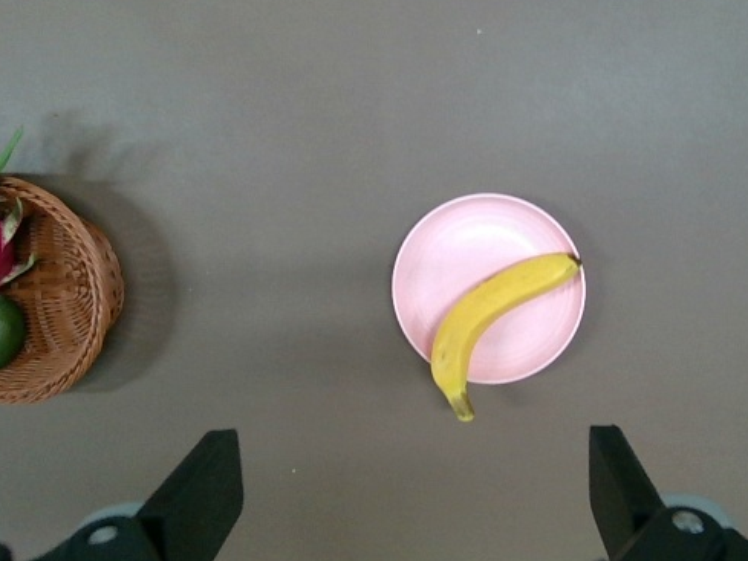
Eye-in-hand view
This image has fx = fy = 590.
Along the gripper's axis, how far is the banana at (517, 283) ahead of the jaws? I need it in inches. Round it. 17 inches from the fingertips.
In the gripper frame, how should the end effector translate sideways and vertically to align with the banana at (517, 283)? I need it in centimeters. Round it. It's 8 centimeters to the right and 5 centimeters down.
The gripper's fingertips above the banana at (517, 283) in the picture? No.
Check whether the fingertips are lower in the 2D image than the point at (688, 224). Yes.
